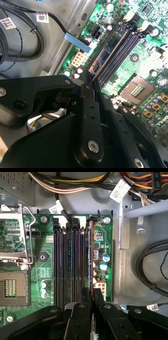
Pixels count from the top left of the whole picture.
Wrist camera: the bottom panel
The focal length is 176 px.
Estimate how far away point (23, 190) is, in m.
0.166
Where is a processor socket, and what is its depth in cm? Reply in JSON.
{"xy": [8, 286], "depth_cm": 20.2}
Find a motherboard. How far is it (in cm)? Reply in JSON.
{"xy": [43, 264], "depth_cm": 20.2}
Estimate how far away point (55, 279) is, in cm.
19.8
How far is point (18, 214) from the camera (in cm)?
17.3
